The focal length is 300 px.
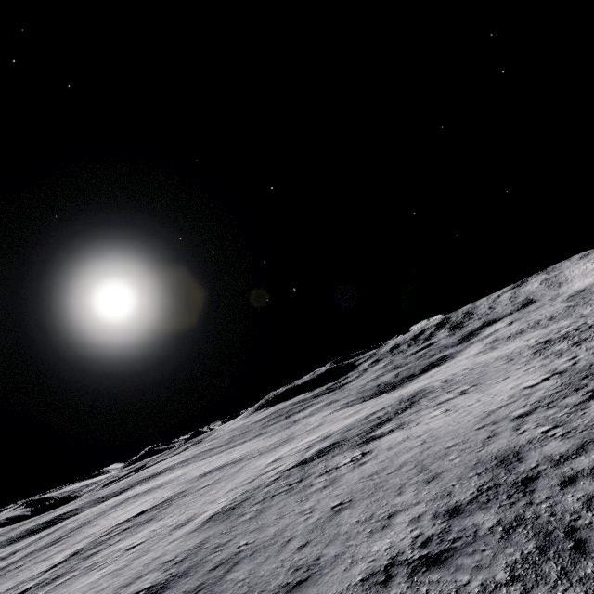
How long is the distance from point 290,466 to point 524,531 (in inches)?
727

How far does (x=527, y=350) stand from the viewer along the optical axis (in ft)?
92.2

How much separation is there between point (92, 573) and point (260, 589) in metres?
16.7

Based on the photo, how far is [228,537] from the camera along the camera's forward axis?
13922mm

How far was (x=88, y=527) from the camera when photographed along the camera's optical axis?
36.1 m

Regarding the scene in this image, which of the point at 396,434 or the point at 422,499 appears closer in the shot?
the point at 422,499

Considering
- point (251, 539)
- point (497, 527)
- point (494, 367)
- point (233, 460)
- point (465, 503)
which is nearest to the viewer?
point (497, 527)

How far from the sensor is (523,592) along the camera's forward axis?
18.0ft

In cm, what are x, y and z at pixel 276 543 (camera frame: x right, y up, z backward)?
(-80, -941, -1134)

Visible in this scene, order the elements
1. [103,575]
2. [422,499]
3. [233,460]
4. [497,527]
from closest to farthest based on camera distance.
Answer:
1. [497,527]
2. [422,499]
3. [103,575]
4. [233,460]

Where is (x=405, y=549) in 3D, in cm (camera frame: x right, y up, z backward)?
(287, -672, -789)

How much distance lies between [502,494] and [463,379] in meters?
21.0

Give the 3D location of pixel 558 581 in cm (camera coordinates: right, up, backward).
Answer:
(475, -517, -539)

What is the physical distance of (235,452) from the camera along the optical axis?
49.7 metres

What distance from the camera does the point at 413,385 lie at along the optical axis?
4053 cm

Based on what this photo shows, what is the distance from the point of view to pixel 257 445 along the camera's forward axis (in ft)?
149

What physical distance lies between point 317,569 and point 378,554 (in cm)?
192

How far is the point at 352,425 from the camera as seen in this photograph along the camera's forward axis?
91.1 feet

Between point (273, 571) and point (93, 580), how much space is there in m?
14.6

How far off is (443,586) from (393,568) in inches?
57.0

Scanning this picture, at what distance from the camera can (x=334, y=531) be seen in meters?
10.3

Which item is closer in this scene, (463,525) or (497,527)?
(497,527)

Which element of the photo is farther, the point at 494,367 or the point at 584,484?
the point at 494,367
